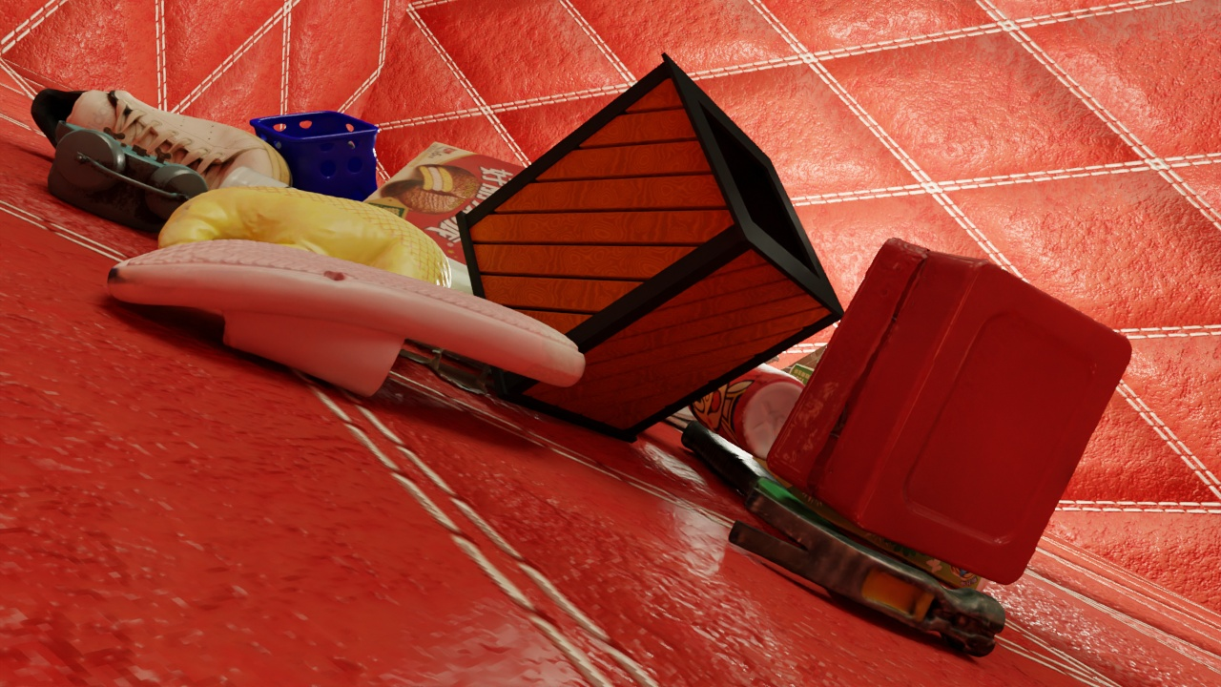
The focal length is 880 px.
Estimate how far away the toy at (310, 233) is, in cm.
52.9
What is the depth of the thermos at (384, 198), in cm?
62.7
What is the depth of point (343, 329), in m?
0.393
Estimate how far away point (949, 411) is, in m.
0.425
